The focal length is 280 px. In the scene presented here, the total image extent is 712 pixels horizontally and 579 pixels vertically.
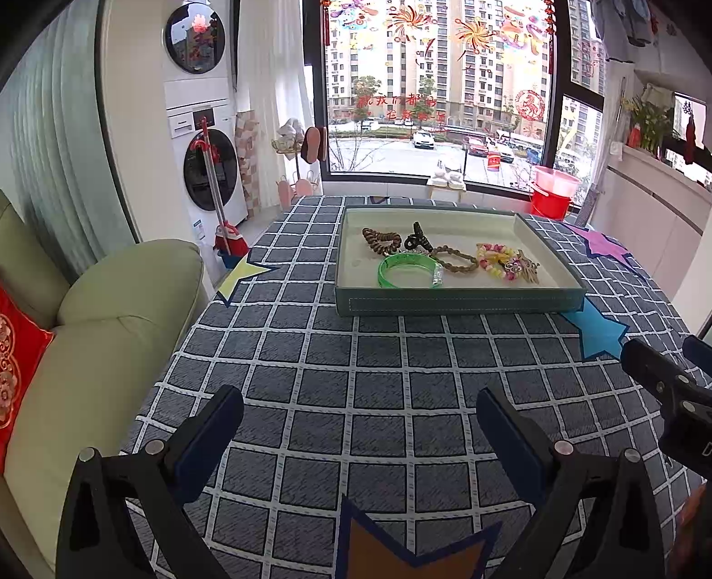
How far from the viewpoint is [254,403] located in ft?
0.643

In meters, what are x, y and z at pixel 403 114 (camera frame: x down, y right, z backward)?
(-1.278, 0.339, -1.742)

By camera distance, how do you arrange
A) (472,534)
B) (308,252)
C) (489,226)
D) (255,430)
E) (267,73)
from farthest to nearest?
(267,73), (489,226), (308,252), (255,430), (472,534)

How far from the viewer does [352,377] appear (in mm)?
216

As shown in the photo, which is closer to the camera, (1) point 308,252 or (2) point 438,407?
(2) point 438,407

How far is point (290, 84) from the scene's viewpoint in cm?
154.6

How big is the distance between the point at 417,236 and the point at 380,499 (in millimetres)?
294

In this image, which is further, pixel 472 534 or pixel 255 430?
pixel 255 430

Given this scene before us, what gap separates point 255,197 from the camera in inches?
73.27

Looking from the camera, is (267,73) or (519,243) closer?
(519,243)

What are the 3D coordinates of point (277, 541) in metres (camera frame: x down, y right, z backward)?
(0.150, -0.049, -0.113)

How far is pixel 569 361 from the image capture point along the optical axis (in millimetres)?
210

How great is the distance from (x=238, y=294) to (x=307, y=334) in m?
0.112

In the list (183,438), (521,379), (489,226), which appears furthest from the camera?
(489,226)

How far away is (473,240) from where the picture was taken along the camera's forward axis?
1.279 ft

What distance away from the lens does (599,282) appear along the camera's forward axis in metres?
0.313

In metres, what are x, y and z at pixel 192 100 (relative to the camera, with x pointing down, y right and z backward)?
(-1.008, -0.852, -1.041)

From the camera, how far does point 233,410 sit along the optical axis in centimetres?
9.0

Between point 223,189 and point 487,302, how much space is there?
1702 millimetres

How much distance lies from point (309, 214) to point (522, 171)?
2.052m

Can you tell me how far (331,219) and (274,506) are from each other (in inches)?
16.14

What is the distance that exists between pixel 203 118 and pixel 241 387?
49.02 inches

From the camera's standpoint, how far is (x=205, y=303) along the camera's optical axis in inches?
22.50
